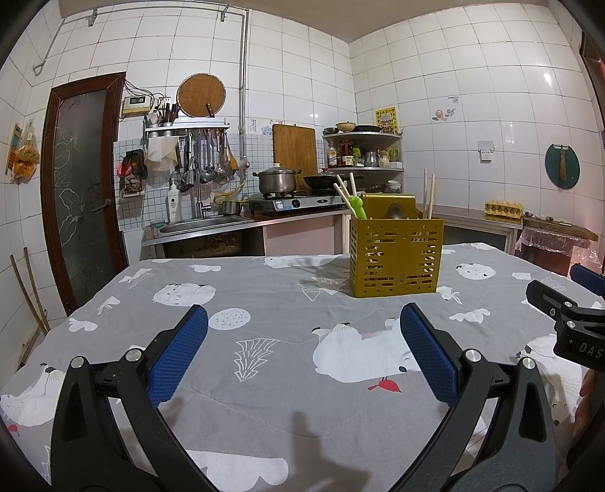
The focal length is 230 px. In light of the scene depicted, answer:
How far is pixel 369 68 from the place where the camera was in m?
1.944

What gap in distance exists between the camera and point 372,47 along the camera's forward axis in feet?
5.978

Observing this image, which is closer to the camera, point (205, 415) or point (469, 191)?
point (205, 415)

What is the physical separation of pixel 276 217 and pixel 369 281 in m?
0.943

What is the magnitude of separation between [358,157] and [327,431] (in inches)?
84.71

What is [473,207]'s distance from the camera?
4.972 feet

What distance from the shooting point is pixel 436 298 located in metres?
0.331

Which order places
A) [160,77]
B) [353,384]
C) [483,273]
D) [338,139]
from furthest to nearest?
[338,139], [160,77], [483,273], [353,384]

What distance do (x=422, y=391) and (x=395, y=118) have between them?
7.653 ft

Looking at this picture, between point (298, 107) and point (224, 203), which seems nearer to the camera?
point (224, 203)

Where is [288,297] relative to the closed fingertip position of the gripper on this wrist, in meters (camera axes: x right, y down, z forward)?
(-0.022, 0.057, 0.243)

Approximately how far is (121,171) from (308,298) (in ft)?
4.756

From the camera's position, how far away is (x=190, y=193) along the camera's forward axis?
56.18 inches

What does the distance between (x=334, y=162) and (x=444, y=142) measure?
1032 mm

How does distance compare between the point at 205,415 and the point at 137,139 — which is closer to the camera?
the point at 205,415

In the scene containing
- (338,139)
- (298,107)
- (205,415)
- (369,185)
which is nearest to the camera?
(205,415)

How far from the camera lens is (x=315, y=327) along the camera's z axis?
0.292 metres

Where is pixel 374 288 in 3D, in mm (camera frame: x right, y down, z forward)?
(117, 76, 362)

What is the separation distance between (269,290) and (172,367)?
0.336m

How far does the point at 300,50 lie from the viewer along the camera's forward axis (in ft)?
5.614

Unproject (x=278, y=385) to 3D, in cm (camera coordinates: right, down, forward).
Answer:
(-2.3, 13.8, 19.3)

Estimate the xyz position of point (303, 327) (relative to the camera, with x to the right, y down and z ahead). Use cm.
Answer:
(0.1, 11.3, 29.3)

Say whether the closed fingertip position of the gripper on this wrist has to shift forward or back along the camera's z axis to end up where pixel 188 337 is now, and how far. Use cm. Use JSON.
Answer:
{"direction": "back", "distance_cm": 5.0}

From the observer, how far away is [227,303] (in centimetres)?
35.3

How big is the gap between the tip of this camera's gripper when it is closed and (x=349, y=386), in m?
0.125

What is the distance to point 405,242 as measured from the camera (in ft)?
1.122

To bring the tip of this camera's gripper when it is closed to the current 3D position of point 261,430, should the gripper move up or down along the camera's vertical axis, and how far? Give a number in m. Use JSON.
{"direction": "down", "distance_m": 0.117}
